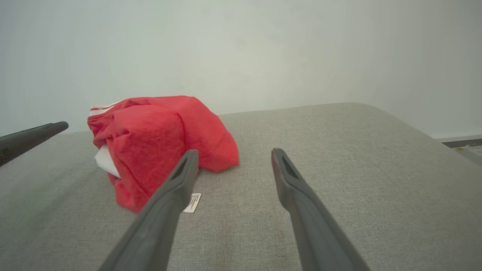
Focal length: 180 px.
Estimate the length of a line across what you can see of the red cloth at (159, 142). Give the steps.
Real size ≈ 13.1 cm
Endpoints: (113, 161), (219, 119)
Apparent size = √((219 − 113)² + (161 − 119)²) = 114 px
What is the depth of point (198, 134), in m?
0.219
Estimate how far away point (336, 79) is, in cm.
60.7
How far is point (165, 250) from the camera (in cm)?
6.3
